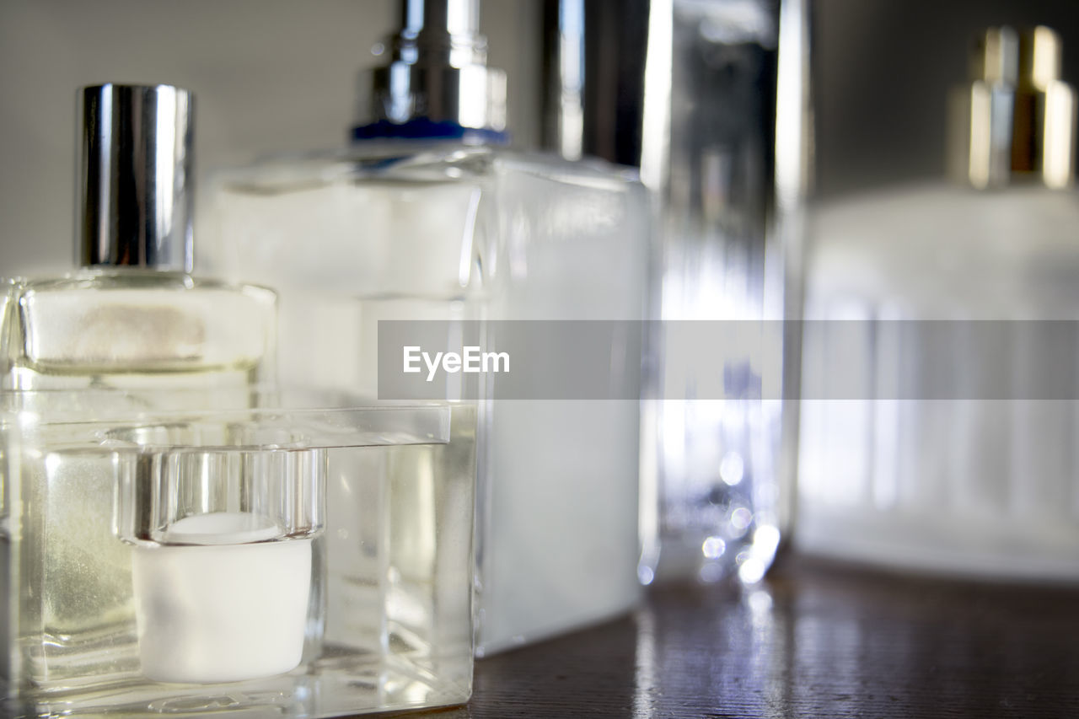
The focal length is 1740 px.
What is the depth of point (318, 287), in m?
0.279
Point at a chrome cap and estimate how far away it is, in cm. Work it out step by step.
Location: (137, 176)
Opposite edges: (137, 85), (137, 266)
Span in the image = 266 - 85 = 181 px
True span ≈ 2.7 cm
Depth = focal length * true span / span in the image = 1740 * 2.7 / 181 = 26.0 cm
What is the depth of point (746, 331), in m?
0.326
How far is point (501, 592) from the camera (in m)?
0.274
